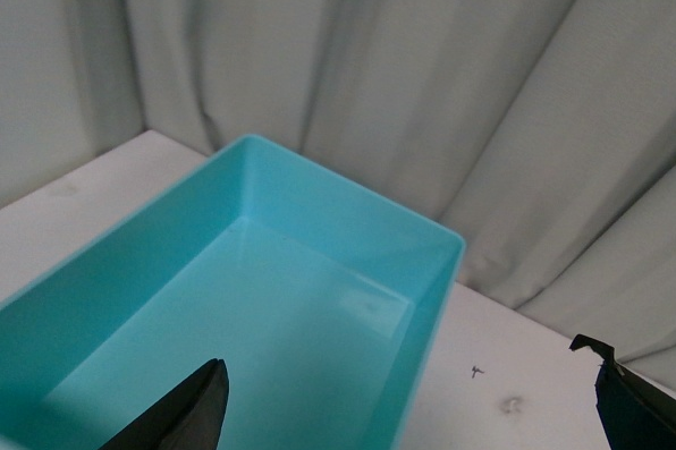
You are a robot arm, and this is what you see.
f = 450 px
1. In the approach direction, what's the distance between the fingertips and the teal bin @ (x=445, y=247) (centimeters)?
Around 30.0 centimeters forward.
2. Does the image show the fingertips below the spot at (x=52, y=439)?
No.
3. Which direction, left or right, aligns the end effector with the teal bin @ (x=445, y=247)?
Looks like right.
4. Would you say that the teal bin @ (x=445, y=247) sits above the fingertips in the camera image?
Yes.
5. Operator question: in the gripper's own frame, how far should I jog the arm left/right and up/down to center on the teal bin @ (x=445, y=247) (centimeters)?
Move 6.9 centimeters right and 12.8 centimeters down.
